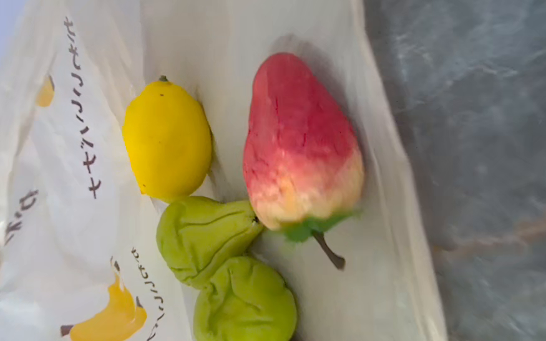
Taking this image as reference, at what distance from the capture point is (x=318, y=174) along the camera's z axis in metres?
0.17

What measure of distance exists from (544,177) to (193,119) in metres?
0.23

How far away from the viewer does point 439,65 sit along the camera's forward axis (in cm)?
15.3

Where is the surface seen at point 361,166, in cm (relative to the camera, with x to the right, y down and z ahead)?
(3.8, 0.0, 18.5)

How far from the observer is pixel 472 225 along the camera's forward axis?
6.04 inches

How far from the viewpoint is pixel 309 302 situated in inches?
10.32

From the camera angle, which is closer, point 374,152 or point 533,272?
point 533,272

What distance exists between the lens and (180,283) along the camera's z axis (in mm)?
305

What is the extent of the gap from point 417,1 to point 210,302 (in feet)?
0.63

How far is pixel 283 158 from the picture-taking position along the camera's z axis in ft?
0.57

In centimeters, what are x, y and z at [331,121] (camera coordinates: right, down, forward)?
(2.4, -1.7, 18.0)

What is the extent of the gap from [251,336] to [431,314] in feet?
0.37

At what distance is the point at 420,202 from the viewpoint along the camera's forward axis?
17.1 cm

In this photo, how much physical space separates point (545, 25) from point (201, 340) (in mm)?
227

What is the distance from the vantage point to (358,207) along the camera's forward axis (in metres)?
0.20

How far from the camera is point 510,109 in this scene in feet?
0.45

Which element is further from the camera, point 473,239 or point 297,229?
point 297,229

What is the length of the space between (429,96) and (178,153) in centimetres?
19.1

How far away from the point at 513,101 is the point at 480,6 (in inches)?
1.14

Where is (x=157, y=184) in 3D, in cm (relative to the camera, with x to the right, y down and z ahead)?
(-8.4, 1.1, 30.6)
